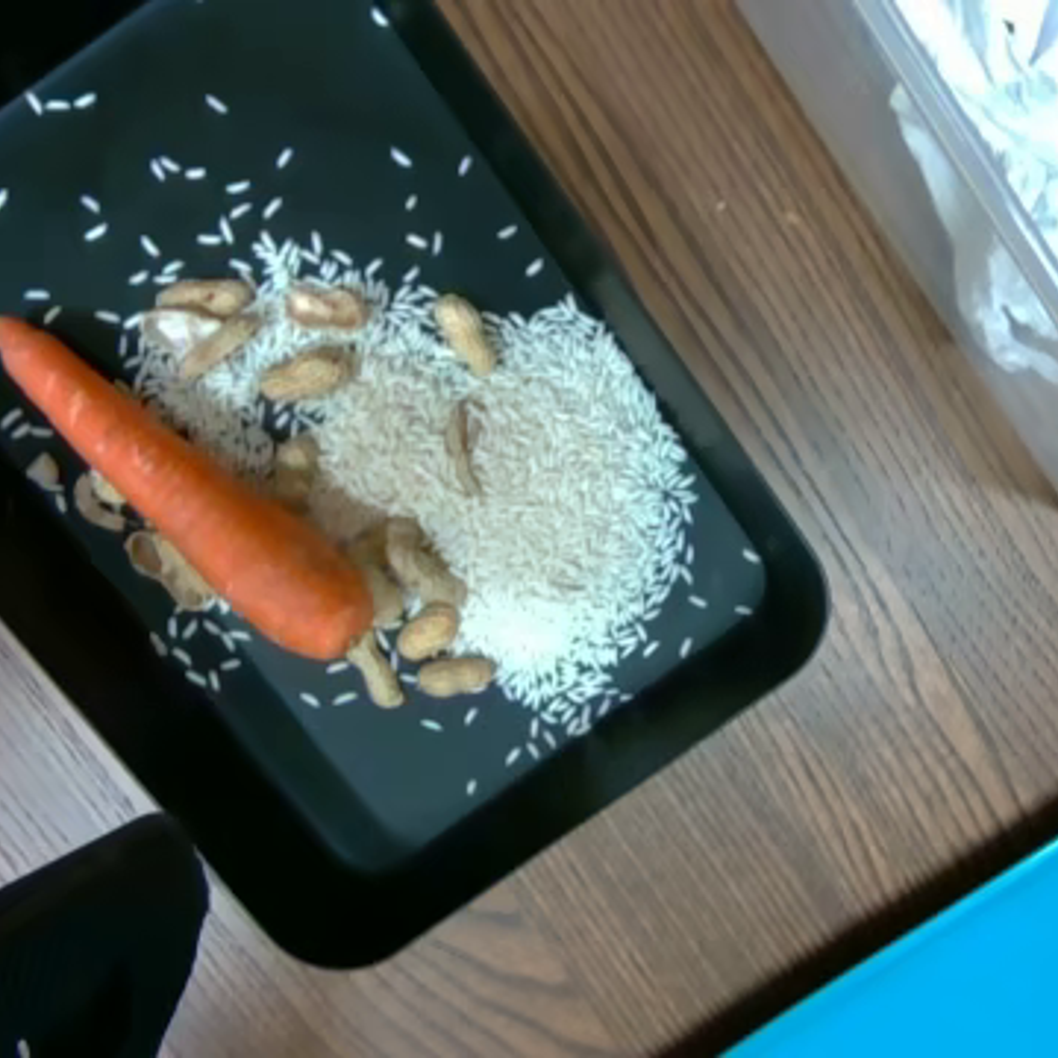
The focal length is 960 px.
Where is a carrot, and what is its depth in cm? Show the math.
Location: (265, 559)
Edge pixels: (33, 327), (349, 642)
Size in pixels = sqrt((349 - 33)**2 + (642 - 327)**2) = 446 px
Real size ~ 12.7 cm
Depth = focal length * real size / size in pixels = 960 * 12.7 / 446 = 27.3 cm
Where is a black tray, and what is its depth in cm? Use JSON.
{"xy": [312, 847], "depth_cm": 30.4}
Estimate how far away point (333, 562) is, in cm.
27.1
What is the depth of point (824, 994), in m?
0.316
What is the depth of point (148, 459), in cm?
26.3
